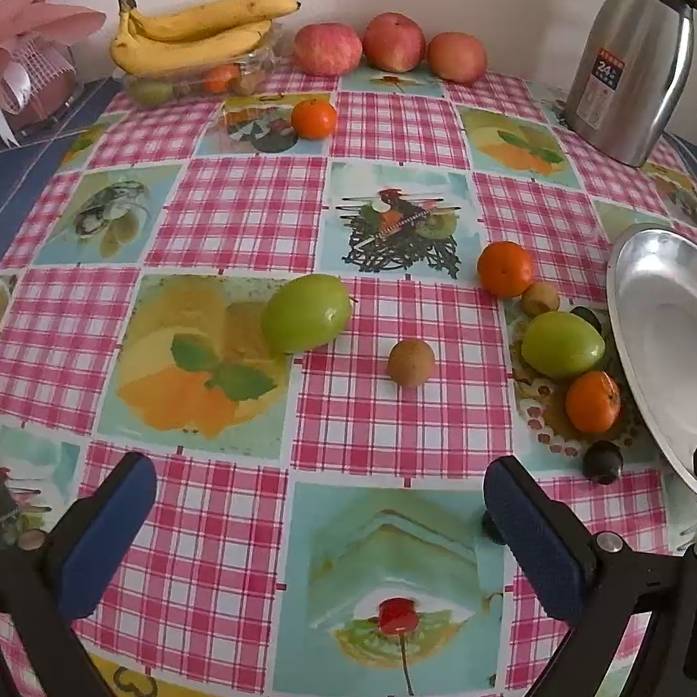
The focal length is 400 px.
1. If the image is cropped to the columns between its right edge and the dark fruit seen at (600,464)'s center, is the tangerine seen at (315,118)'s center inside the crop? Format: JSON
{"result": "no"}
2. Which direction, left or right from the camera's perspective, does the brown fruit seen at (411,359) travel if someone pushes it directly away from the dark fruit seen at (600,464)? Format: JSON
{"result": "left"}
3. To make the orange seen at (593,397) bump the tangerine seen at (315,118) by a sideways shove, should the shove go leftward or rightward, as the camera sees it? Format: JSON
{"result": "leftward"}
4. With focus locked on the tangerine seen at (315,118), does the orange seen at (593,397) sit in front of the focus or behind the focus? Format: JSON
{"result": "in front of the focus"}
5. Sweeping a ruler's edge top-to-bottom across the picture, which object does it meet first, the brown fruit seen at (411,359) or the tangerine seen at (315,118)? Format: JSON
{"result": "the tangerine"}
6. If depth is the z coordinate along the optical axis, pointing away from the lens, is the depth of the dark fruit seen at (600,464) higher than that of the tangerine seen at (315,118)? Format: JSON
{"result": "no"}
